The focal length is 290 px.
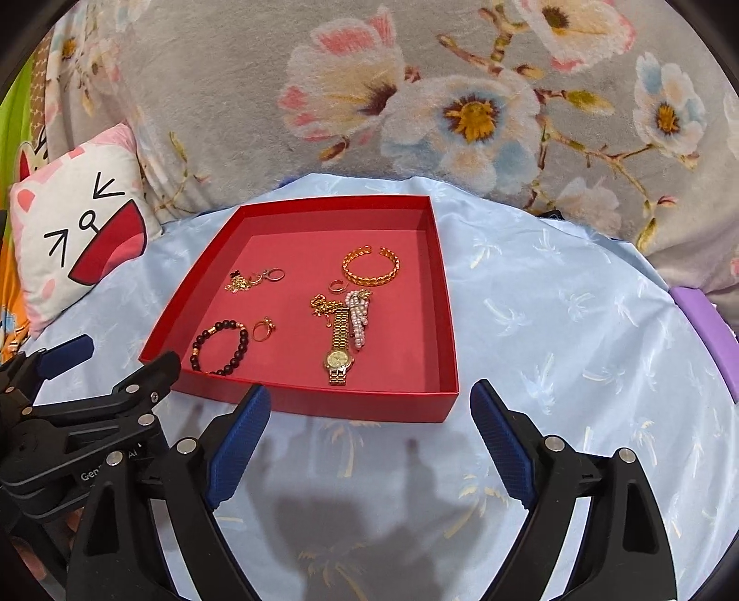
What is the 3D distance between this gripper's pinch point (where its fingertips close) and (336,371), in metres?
0.091

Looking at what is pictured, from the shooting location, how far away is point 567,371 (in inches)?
8.05

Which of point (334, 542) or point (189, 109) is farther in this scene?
point (189, 109)

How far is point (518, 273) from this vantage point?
0.277m

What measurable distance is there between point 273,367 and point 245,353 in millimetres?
33

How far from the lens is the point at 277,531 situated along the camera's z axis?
12.9cm

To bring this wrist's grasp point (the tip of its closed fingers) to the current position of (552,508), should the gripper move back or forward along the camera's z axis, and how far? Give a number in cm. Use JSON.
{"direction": "back", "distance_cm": 8.4}

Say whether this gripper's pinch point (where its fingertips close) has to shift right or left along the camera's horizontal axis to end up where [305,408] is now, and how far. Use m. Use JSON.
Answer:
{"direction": "left", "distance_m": 0.045}

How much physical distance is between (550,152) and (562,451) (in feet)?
1.268

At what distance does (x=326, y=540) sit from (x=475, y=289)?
25.4cm

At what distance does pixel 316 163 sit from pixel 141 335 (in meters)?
0.339

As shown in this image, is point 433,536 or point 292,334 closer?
point 433,536

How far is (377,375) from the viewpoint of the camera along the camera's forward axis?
217 mm

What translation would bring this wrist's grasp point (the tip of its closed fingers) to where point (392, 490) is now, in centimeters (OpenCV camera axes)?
(1.2, 7.5, 2.3)

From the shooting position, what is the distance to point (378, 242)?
1.080 feet

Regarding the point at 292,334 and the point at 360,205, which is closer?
the point at 292,334

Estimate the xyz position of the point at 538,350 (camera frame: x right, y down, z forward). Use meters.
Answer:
(0.147, 0.035, 0.219)

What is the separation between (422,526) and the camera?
0.133m

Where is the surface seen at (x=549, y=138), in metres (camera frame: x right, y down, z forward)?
(0.234, -0.226, 0.270)

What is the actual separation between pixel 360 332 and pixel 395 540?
0.511ft

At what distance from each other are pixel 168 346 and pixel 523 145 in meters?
0.466

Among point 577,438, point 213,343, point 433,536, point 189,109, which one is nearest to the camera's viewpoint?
point 433,536

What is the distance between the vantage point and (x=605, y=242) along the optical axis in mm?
303

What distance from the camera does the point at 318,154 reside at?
0.372m

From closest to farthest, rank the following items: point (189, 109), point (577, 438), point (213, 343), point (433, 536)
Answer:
point (433, 536)
point (577, 438)
point (213, 343)
point (189, 109)

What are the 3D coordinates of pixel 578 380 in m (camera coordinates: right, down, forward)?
(0.183, 0.061, 0.199)

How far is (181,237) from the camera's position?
389 mm
